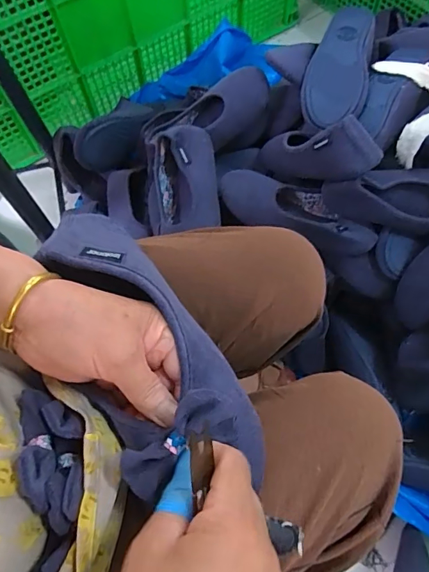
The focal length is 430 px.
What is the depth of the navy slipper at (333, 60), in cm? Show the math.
Edges: (344, 7), (329, 126)
Physical span across the view ≈ 19.3 cm
Apparent span = sqrt((344 - 329)^2 + (126 - 7)^2) = 120 px
Depth = focal length * physical span / apparent span = 430 * 19.3 / 120 = 69.2 cm
